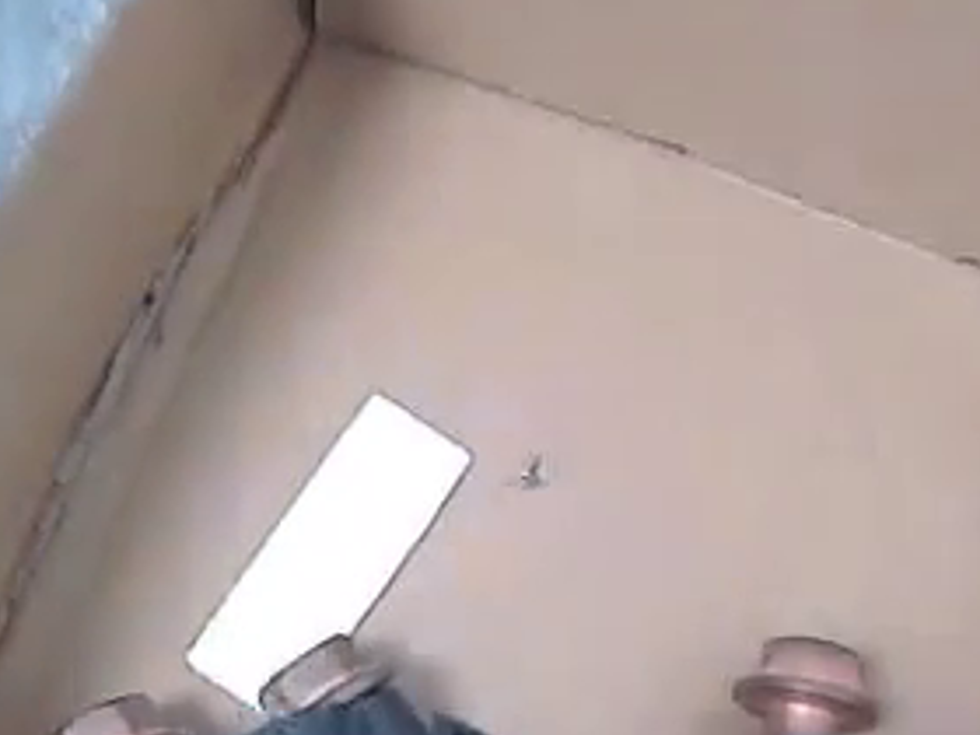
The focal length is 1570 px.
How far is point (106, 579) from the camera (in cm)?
22.4
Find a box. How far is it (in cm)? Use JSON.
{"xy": [974, 309], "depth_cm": 26.1}
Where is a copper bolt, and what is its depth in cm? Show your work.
Pixel: (330, 670)
Endpoints: (259, 701), (369, 656)
Span in pixels = sqrt((369 - 259)**2 + (701 - 656)**2) = 119 px
Physical span ~ 1.7 cm
Depth = focal length * physical span / span in pixels = 1570 * 1.7 / 119 = 22.4 cm
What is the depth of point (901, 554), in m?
0.244
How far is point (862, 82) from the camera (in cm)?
23.7
